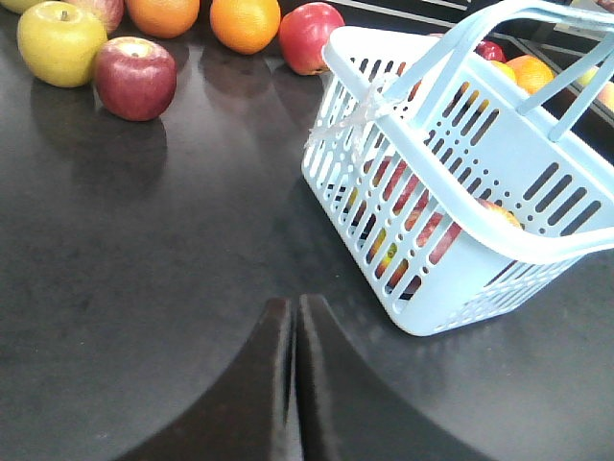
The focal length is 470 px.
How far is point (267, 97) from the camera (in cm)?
62.1
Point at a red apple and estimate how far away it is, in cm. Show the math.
Position in the image: (135, 71)
Endpoints: (135, 37), (135, 120)
Apparent size = 120 − 37 = 83 px
Real size ≈ 8.2 cm
Depth = focal length × real size ÷ apparent size = 470 × 8.2 ÷ 83 = 46.4 cm
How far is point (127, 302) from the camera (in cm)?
34.6
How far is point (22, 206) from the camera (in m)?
0.378
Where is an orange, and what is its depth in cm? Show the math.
Position in the image: (246, 24)
Endpoints: (211, 27), (278, 27)
Apparent size = 278 − 211 = 67 px
Real size ≈ 9.1 cm
Depth = focal length × real size ÷ apparent size = 470 × 9.1 ÷ 67 = 63.8 cm
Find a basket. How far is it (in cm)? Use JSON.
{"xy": [434, 106], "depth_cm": 31.5}
